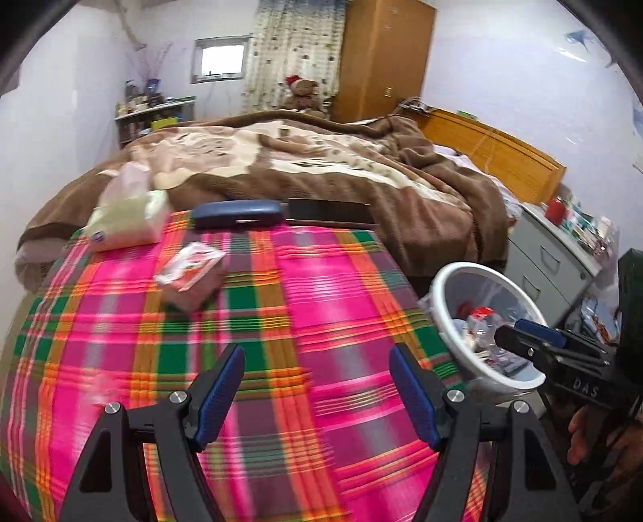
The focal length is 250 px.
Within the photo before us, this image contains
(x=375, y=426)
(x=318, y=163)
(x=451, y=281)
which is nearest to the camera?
(x=375, y=426)

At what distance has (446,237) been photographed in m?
0.67

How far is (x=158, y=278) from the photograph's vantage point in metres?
0.22

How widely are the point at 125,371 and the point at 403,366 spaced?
236 mm

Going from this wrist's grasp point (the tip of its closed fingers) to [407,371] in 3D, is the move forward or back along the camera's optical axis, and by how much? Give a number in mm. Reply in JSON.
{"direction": "back", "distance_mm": 38}

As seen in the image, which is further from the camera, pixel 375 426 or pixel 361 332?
pixel 361 332

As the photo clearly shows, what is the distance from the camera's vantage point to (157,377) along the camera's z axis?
17.6 cm

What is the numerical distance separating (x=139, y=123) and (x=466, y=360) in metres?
2.67

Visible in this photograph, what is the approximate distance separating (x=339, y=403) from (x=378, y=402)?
3.5 centimetres

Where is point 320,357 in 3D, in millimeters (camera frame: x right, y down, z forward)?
(1, 69, 219)

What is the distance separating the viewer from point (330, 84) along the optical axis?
6.080 ft

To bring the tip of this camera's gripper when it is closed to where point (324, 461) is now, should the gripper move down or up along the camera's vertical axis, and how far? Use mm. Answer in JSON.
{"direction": "down", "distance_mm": 100}

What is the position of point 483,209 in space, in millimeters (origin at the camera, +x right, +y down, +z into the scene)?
(547, -241, 667)

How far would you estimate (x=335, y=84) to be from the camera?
72.50 inches

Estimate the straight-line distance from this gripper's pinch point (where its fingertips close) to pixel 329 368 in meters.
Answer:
0.09

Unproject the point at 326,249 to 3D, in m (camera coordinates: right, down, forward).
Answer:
(0.010, -0.044, 0.336)

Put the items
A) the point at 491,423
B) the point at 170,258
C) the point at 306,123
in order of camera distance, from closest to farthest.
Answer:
the point at 491,423 < the point at 170,258 < the point at 306,123

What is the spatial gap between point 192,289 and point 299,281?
121 millimetres

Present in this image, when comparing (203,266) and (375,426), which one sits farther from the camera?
(203,266)

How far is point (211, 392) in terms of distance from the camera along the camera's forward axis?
0.08 m

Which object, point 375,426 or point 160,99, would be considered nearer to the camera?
point 375,426

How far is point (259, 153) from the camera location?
0.82 m

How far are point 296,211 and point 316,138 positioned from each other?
86.5 centimetres

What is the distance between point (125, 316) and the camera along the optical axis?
212mm

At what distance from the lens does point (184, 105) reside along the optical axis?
5.025ft

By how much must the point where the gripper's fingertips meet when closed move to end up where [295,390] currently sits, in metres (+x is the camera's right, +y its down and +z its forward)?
(-0.020, 0.056, 0.062)

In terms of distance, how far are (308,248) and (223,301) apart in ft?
0.45
